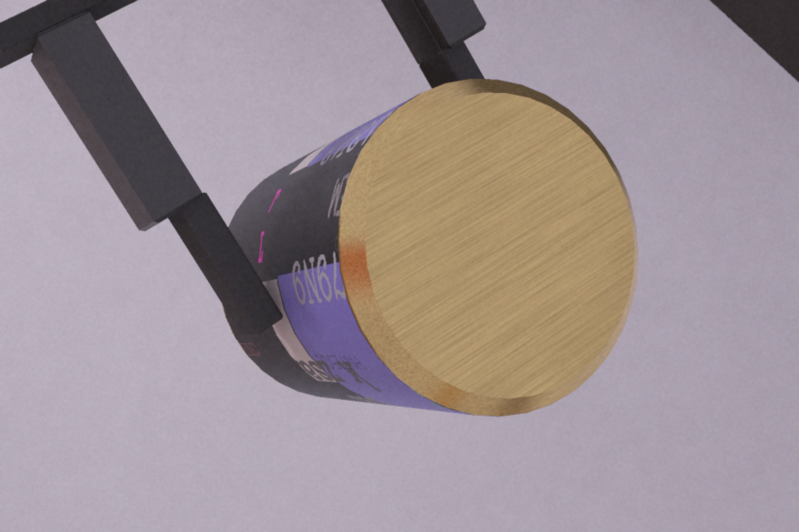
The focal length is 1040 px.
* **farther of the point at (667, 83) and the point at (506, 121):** point at (667, 83)
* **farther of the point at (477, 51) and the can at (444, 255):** point at (477, 51)
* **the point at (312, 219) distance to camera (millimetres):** 230
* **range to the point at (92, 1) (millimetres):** 239
